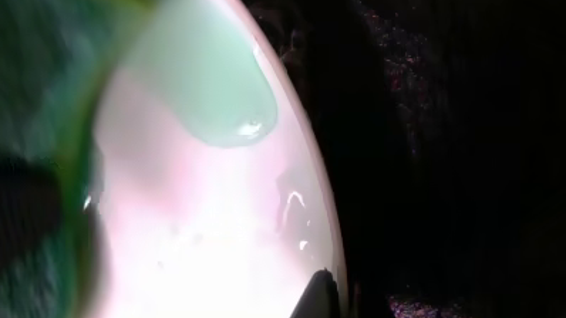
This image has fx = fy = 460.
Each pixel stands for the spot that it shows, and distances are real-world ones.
- distance between the spot at pixel (327, 240) and the spot at pixel (400, 92): 33 mm
- the spot at pixel (232, 74) distance to camera: 94 mm
- the spot at pixel (400, 92) depth estimate: 90 mm
- Euclidean the spot at pixel (232, 303)–the spot at pixel (145, 141): 41 mm
- camera depth of the spot at pixel (232, 30): 92 mm
